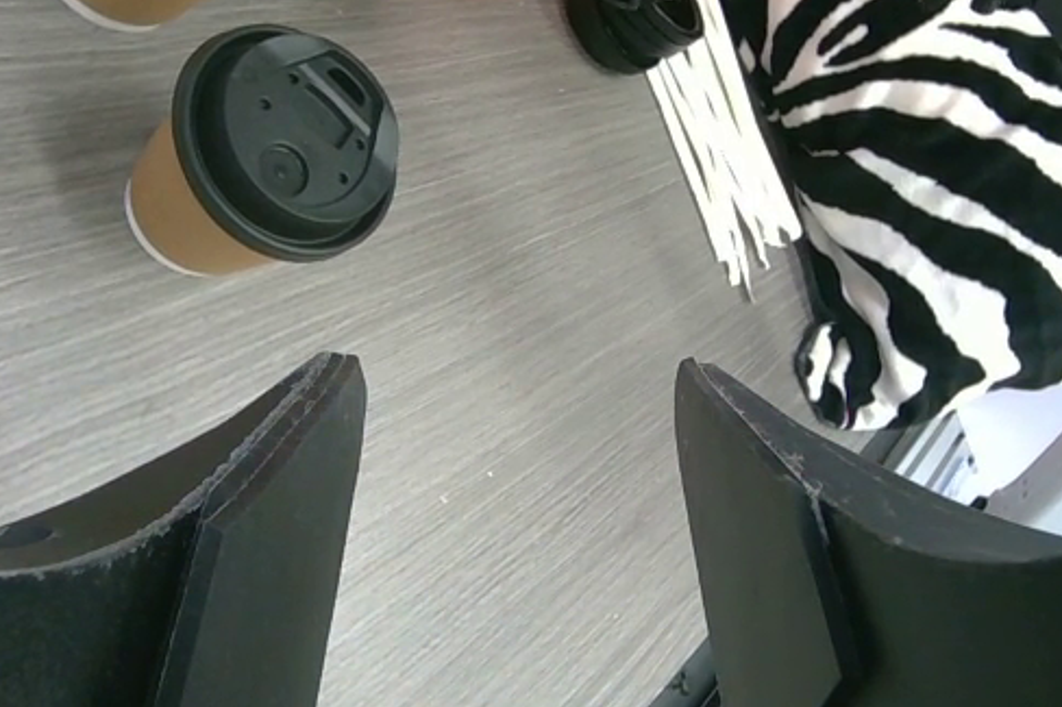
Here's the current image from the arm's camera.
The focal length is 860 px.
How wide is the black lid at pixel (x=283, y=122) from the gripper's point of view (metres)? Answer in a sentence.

The real-world width of the black lid at pixel (x=283, y=122) is close to 0.081 metres.

